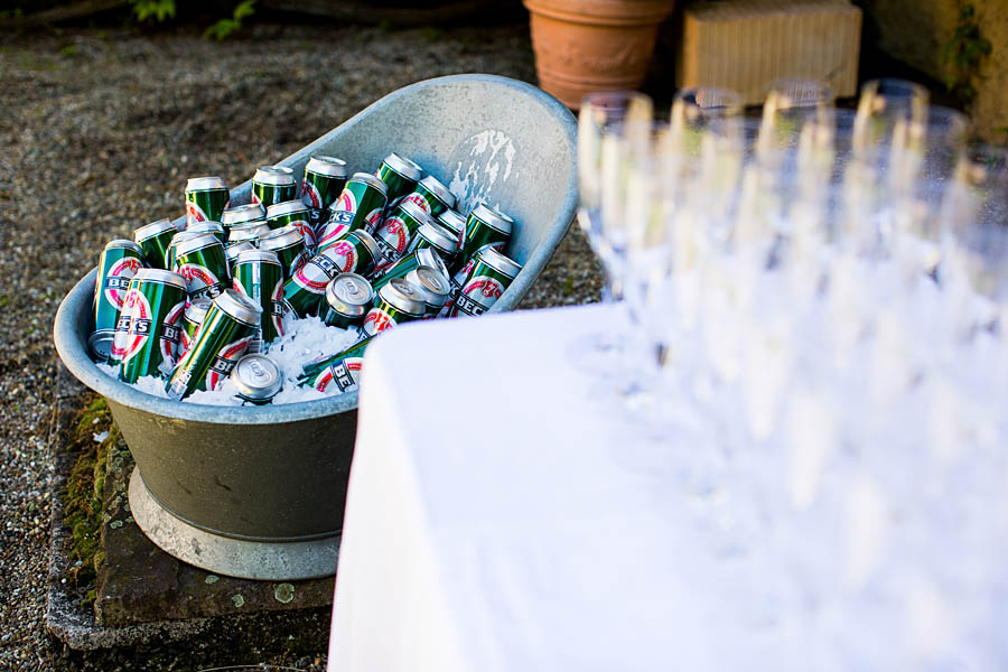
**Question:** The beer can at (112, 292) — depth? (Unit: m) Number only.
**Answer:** 1.96

